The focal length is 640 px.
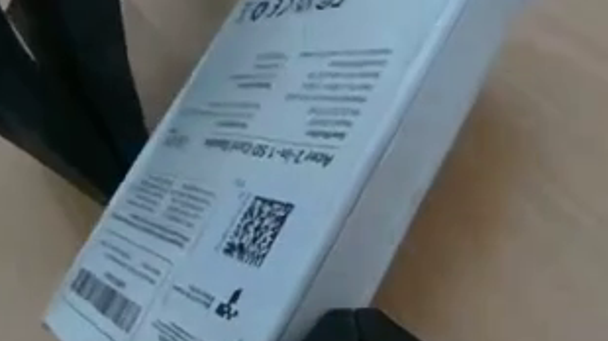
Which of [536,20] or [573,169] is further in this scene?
[536,20]

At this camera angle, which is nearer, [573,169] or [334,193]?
[334,193]

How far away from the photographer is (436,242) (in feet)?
0.50

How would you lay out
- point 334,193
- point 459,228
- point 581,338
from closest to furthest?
point 334,193 → point 581,338 → point 459,228

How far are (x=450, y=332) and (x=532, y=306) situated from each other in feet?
0.06

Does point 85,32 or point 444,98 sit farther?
point 85,32

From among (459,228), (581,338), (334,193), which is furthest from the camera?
(459,228)

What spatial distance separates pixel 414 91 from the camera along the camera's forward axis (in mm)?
109

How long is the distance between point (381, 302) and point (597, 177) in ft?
0.18

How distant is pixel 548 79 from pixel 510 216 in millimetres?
37

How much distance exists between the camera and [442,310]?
14.4 cm

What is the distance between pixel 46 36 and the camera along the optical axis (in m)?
0.16

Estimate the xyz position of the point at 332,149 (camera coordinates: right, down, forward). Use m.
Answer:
(0.005, -0.003, 0.113)

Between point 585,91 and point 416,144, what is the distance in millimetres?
67

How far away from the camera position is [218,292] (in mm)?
112

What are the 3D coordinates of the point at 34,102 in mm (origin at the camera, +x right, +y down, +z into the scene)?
(-66, -16, 155)

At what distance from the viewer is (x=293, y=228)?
10.8 cm

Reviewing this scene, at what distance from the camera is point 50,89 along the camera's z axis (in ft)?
0.52

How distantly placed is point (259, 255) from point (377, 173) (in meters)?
0.03

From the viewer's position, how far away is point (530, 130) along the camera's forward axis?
0.15 meters

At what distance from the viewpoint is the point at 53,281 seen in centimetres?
19.1

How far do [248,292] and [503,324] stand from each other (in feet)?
0.20

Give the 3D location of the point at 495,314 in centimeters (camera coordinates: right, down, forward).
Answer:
(4.2, 3.2, 13.9)
